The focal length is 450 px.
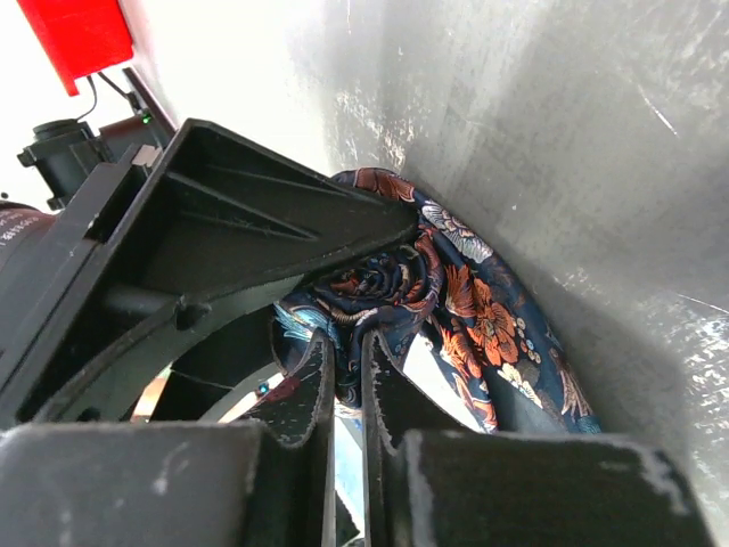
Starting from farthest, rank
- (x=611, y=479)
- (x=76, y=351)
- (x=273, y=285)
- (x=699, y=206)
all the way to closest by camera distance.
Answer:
1. (x=273, y=285)
2. (x=76, y=351)
3. (x=699, y=206)
4. (x=611, y=479)

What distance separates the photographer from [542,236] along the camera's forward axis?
0.377 ft

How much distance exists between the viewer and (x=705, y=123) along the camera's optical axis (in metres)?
0.073

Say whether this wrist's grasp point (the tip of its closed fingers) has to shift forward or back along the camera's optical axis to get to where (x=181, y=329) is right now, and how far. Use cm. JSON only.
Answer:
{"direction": "back", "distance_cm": 3.4}

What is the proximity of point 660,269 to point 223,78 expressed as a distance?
255 mm

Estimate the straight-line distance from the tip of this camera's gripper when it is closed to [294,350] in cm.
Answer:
2.5

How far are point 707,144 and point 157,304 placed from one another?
0.118 m

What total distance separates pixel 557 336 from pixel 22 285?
0.142 m

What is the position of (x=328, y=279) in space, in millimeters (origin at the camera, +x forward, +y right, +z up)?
(144, -11, -1)

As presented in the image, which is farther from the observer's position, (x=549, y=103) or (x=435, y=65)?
(x=435, y=65)

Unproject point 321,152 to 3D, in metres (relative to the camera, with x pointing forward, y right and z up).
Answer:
(0.201, -0.019, 0.056)

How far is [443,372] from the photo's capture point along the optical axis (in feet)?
0.576

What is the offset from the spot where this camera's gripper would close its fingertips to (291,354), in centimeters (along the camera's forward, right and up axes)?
(1.3, -2.3, -0.8)

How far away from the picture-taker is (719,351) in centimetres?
9.0

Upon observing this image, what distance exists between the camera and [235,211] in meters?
0.134

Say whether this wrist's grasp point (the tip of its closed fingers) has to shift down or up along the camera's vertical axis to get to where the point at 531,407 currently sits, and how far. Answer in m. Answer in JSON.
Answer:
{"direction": "down", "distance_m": 0.020}

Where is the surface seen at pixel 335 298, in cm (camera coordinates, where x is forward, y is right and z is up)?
(14.1, -0.9, -0.6)

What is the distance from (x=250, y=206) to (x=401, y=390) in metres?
0.075

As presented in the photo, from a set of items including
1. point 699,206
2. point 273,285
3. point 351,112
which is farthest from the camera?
point 351,112

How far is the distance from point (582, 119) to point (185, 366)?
0.148 meters

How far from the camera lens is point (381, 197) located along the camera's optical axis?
0.490 feet

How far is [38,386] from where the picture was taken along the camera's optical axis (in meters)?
0.092

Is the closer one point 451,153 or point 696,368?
point 696,368

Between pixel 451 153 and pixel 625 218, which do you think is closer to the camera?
pixel 625 218

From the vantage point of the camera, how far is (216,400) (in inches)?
6.37

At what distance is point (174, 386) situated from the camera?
0.161 m

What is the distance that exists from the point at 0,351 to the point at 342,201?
0.097 meters
